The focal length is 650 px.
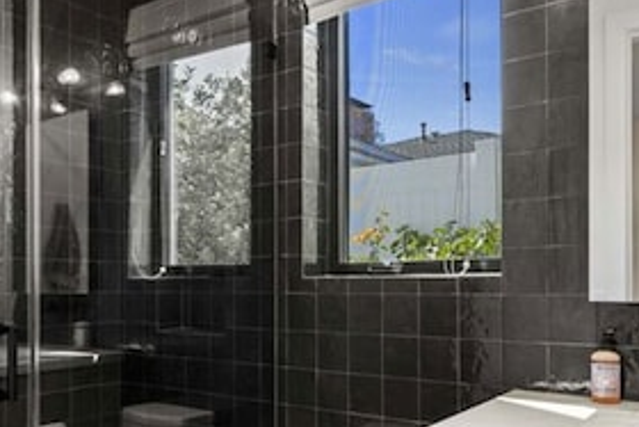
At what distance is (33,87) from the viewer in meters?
2.06

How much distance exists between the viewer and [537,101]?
1.79 m

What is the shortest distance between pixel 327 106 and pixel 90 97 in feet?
2.50

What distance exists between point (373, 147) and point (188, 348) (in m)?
0.92

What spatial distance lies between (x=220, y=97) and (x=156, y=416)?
3.63ft

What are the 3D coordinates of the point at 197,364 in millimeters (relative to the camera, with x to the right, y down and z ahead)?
(-409, 518, 2203)

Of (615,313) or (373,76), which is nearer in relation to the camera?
(615,313)

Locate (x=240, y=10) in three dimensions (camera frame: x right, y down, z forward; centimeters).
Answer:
(-27, -72, 245)

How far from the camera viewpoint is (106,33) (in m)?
2.13

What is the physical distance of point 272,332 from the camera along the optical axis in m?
2.31

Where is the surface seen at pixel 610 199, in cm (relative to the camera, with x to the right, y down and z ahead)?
(74, -3, 162)

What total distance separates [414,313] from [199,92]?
1.05 meters

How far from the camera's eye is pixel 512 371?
177 cm

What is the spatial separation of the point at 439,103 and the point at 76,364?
1370mm

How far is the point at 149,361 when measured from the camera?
6.97 ft

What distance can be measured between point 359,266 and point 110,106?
94cm

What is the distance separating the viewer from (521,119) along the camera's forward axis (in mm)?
1823

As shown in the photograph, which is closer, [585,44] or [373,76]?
[585,44]

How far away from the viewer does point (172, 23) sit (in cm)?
226

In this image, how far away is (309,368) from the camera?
220cm

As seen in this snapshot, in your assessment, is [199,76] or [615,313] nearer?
[615,313]
